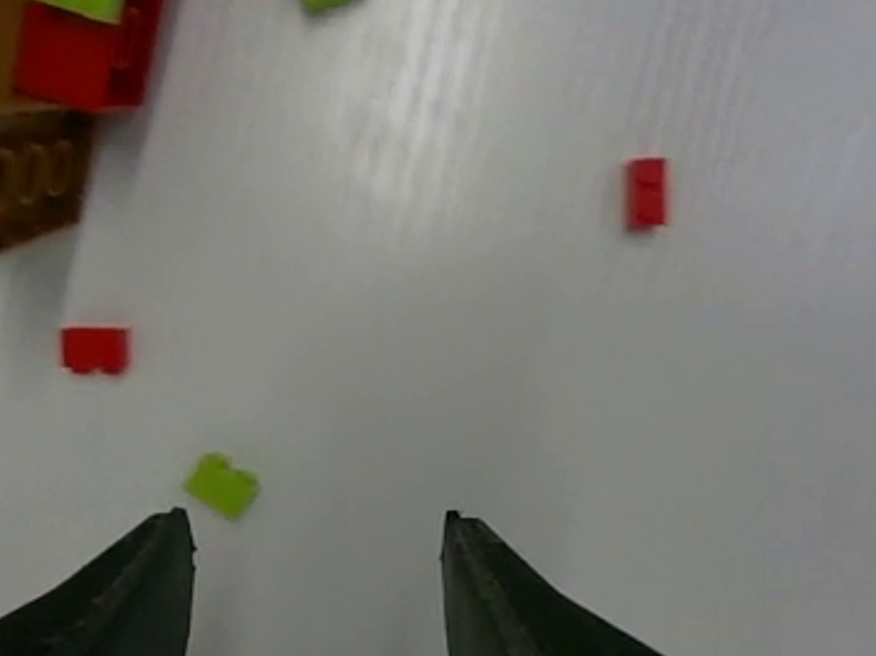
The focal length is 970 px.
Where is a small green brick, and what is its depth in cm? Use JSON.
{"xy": [218, 484], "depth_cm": 24.4}
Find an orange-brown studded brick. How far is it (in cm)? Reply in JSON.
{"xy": [6, 164], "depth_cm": 18.9}
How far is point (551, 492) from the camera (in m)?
0.245
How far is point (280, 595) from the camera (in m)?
0.252
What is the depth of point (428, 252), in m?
0.237
